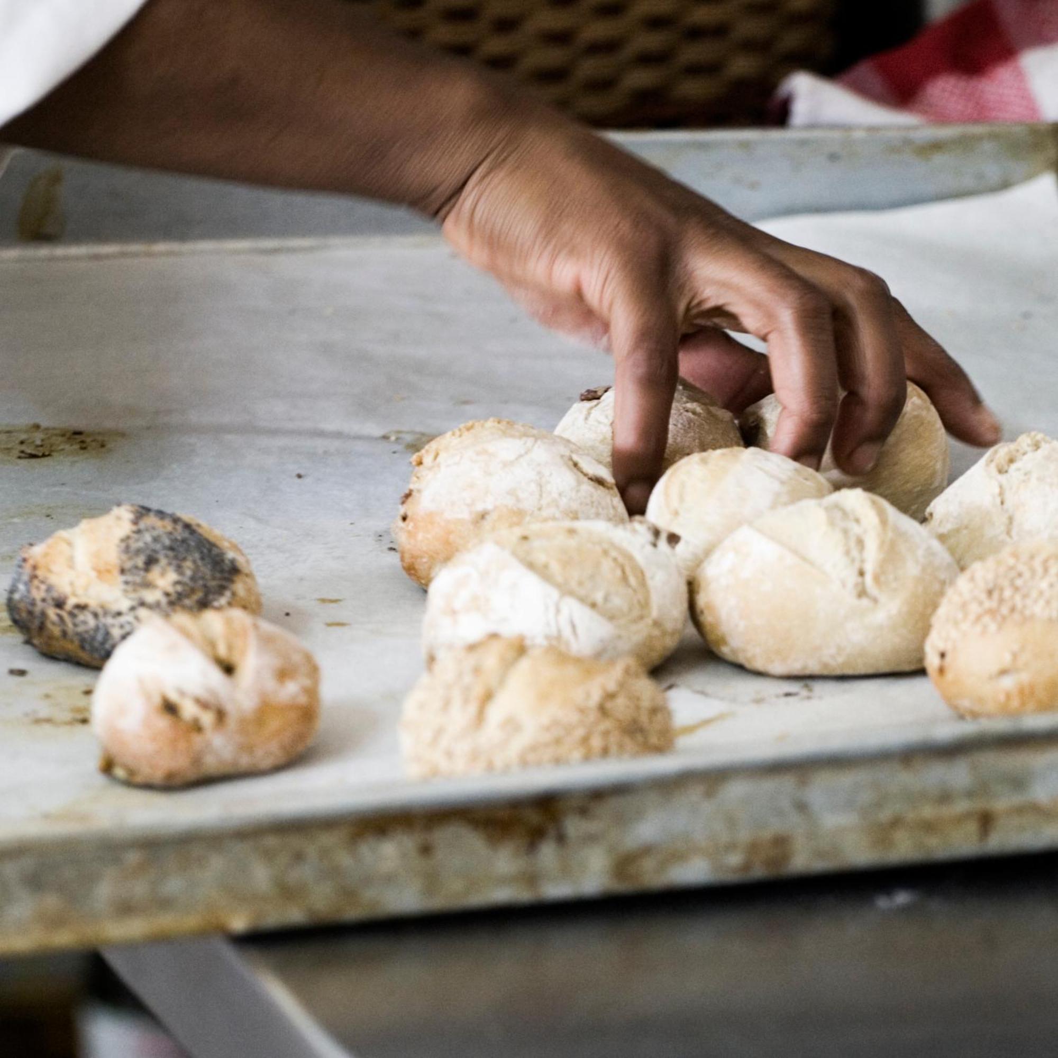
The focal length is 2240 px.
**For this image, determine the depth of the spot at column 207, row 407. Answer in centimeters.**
93.4

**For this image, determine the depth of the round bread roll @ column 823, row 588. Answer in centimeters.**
63.4

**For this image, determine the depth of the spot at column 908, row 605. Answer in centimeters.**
63.3

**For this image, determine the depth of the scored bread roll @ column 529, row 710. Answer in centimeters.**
54.9

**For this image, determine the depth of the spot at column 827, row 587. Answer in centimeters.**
63.4

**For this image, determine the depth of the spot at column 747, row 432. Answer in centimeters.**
78.5

